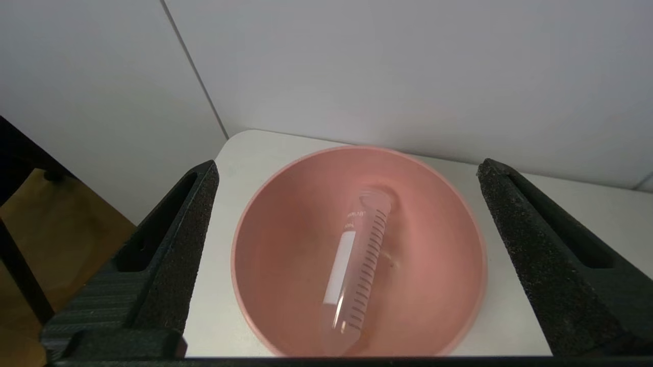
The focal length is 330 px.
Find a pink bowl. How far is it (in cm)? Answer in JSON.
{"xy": [431, 268], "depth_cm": 23.1}
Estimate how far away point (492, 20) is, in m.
0.21
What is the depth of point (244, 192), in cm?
33.0
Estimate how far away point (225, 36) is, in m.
0.27
